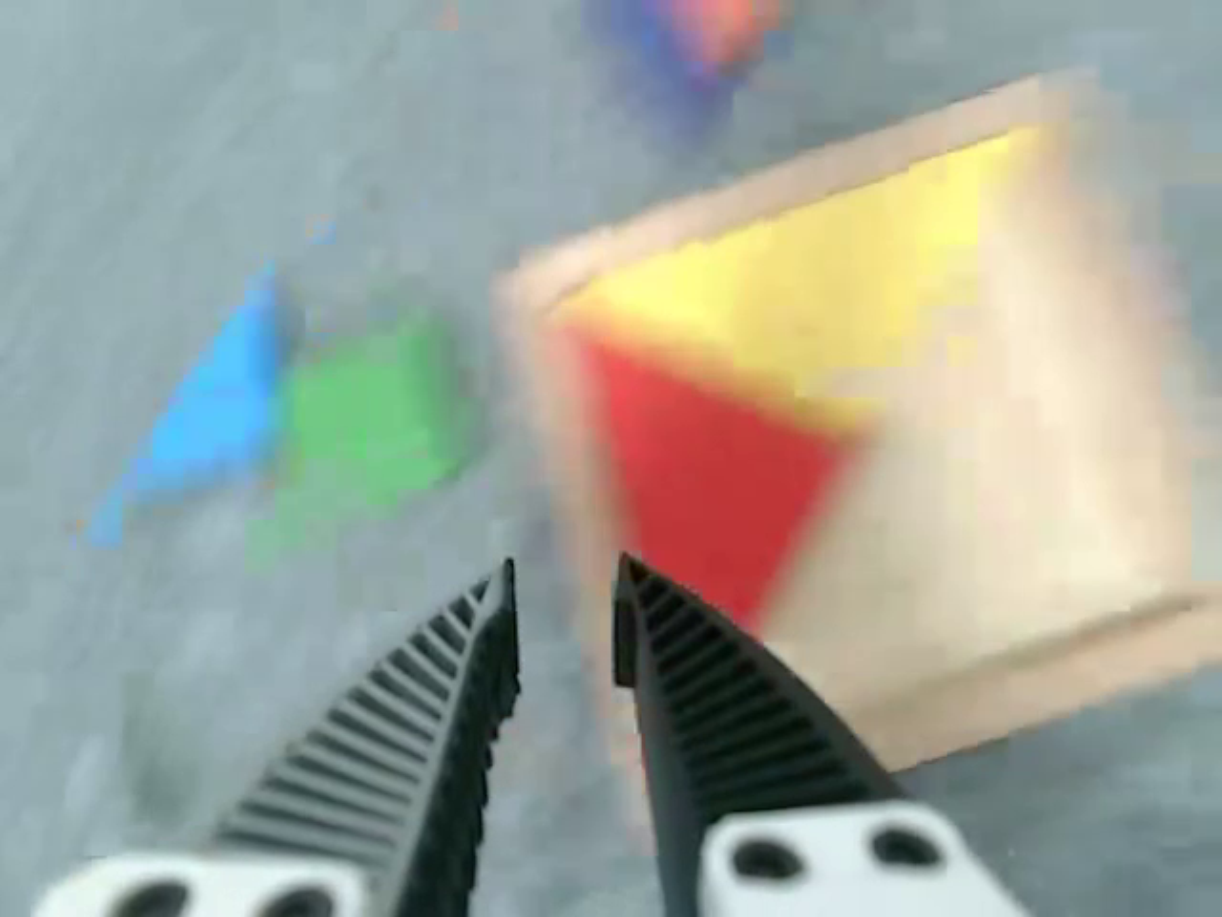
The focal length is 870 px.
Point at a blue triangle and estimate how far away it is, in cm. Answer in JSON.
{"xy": [212, 413], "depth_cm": 17.2}
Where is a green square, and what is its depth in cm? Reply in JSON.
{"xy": [367, 417], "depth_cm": 17.0}
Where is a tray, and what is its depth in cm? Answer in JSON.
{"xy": [1033, 440], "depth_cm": 15.8}
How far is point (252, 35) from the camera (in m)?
0.188
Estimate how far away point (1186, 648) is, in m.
0.153
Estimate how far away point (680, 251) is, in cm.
16.5
